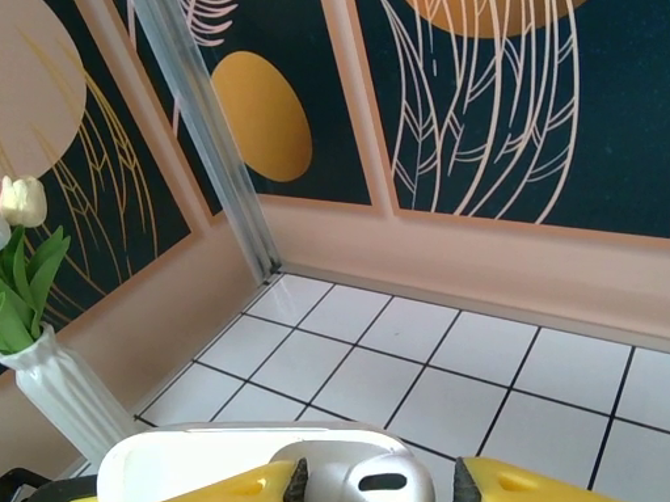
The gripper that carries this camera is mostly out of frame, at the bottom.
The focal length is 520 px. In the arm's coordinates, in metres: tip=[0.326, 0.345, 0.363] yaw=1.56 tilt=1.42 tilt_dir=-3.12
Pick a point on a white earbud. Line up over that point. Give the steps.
White earbud: pixel (363, 494)
Going straight down, the gripper lands at: (380, 487)
Offset right in the picture ≈ -0.003 m
Offset up in the picture ≈ -0.003 m
Picture right, in the arm's axes = (cos(yaw), sin(yaw)) = (cos(1.56), sin(1.56)) = (0.011, 1.000)
Picture up, in the arm's axes = (-sin(yaw), cos(yaw)) = (-1.000, 0.011)
Move = offset right × picture right + offset up × picture up = -0.003 × (0.011, 1.000) + (-0.003) × (-1.000, 0.011) = (0.003, -0.003) m
New position = tip + move = (0.326, 0.345) + (0.003, -0.003) = (0.329, 0.342) m
Distance to move = √(0.003² + (-0.003)²) = 0.004 m
Lined up before the move (within 0.02 m)? 0.004 < 0.02, so yes
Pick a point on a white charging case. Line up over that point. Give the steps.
White charging case: pixel (213, 455)
Going straight down, the gripper lands at: (380, 487)
Offset right in the picture ≈ -0.030 m
Offset up in the picture ≈ 0.005 m
Picture right, in the arm's axes = (cos(yaw), sin(yaw)) = (cos(1.56), sin(1.56)) = (0.011, 1.000)
Picture up, in the arm's axes = (-sin(yaw), cos(yaw)) = (-1.000, 0.011)
Move = offset right × picture right + offset up × picture up = -0.030 × (0.011, 1.000) + 0.005 × (-1.000, 0.011) = (-0.005, -0.030) m
New position = tip + move = (0.326, 0.345) + (-0.005, -0.030) = (0.321, 0.315) m
Distance to move = √((-0.005)² + (-0.030)²) = 0.030 m
Lined up before the move (within 0.02 m)? 0.030 ≥ 0.02, so no
